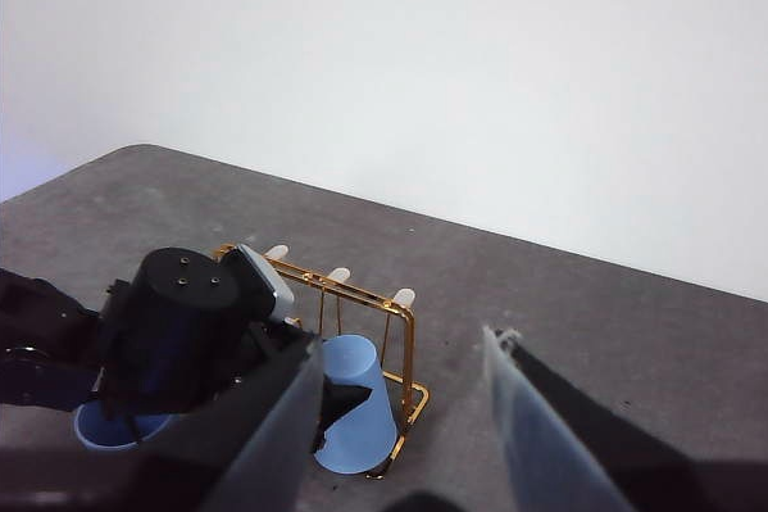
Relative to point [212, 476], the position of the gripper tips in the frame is higher.
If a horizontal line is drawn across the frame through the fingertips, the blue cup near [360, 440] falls below it.
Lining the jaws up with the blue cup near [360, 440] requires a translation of 48mm left and 292mm down.
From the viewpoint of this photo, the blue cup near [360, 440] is 525mm away.
